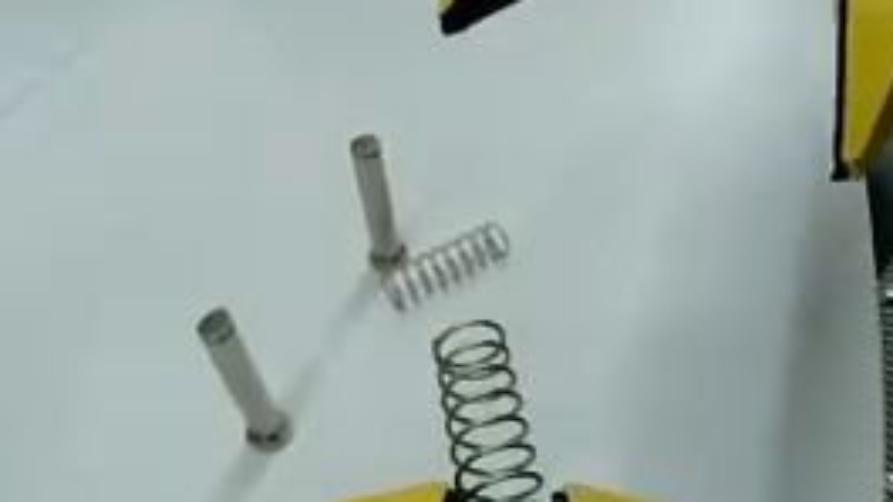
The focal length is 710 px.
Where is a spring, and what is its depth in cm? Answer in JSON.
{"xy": [463, 257], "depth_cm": 29.0}
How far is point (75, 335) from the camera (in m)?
0.259
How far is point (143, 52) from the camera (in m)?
0.492
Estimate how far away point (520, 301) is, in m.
0.271
